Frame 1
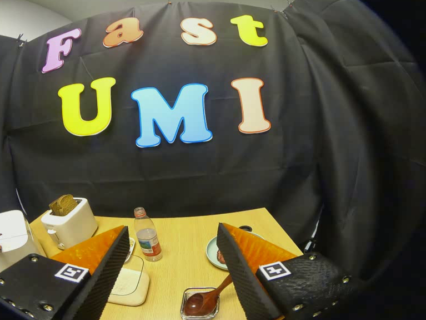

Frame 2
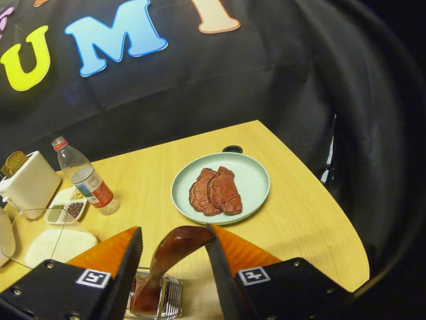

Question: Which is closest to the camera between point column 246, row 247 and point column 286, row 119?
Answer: point column 246, row 247

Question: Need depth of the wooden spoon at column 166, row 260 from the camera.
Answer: around 113 millimetres

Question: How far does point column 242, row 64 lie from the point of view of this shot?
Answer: around 546 millimetres

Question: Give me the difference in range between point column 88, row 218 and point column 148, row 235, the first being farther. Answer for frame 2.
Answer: around 47 millimetres

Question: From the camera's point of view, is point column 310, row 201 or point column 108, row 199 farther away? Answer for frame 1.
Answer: point column 310, row 201

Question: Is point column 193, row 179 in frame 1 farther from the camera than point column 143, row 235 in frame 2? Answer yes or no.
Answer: yes

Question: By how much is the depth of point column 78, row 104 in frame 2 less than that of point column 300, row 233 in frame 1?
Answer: 387 millimetres

